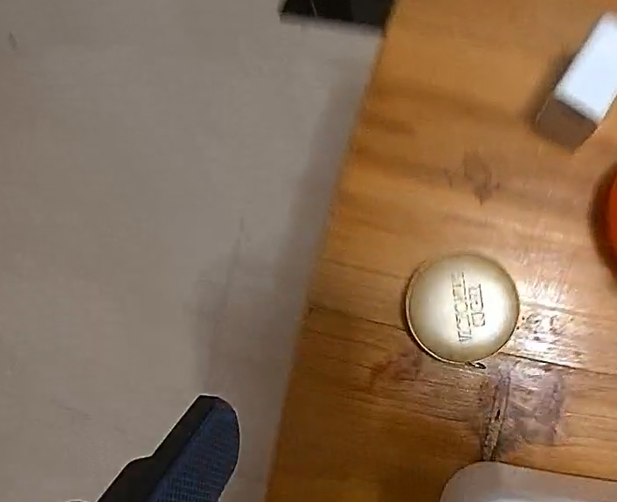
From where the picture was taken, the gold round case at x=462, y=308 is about 27.1cm away.
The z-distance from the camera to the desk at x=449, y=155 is 30.1cm.
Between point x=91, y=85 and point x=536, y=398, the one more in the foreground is point x=536, y=398.
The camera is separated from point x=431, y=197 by 30.0cm.
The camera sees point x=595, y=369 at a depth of 26.7cm.
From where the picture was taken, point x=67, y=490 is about 103.9cm away.
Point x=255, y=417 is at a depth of 96.8cm.
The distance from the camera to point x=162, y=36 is 112.9cm.
